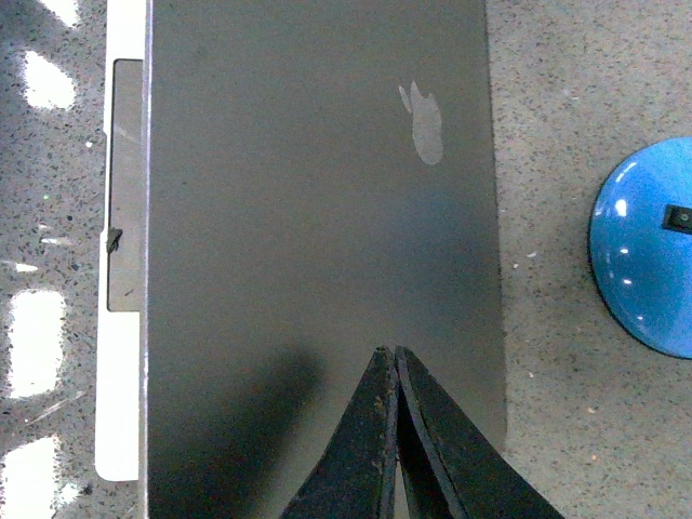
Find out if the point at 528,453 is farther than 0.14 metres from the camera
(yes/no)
Yes
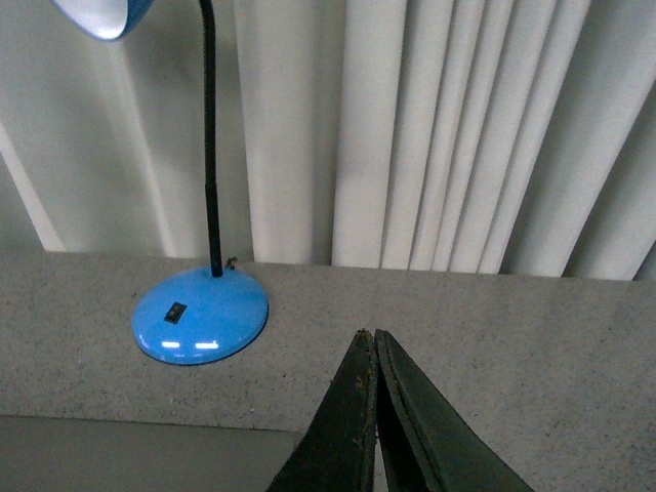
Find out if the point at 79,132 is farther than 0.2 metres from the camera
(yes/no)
Yes
